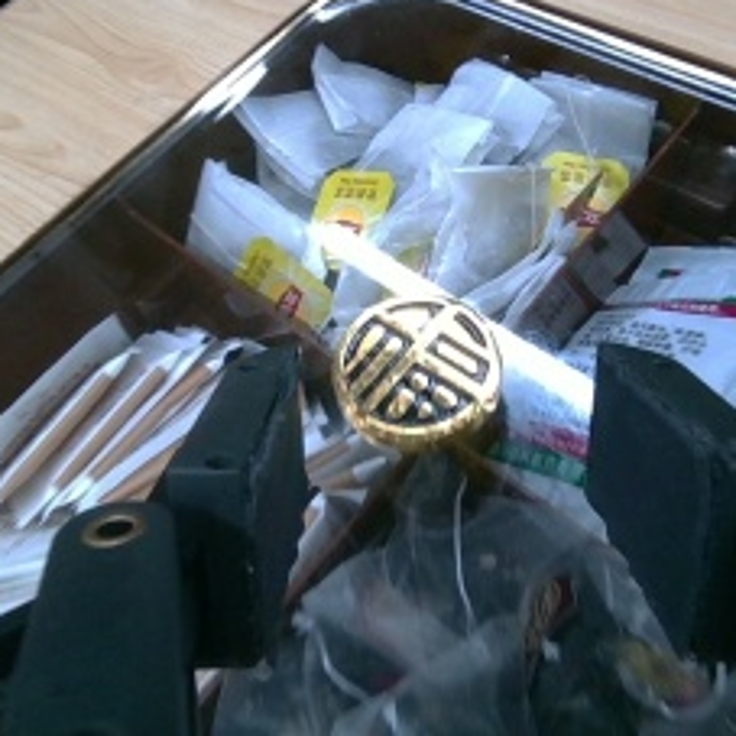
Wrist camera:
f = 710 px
Operator: What's the depth to the gold knob, in m? Leave out the unit.
Robot: 0.140
Operator: Does a 0.02m opening suffice to grasp the gold knob across its width? Write 1 for yes and 0 for no.
Robot: 0
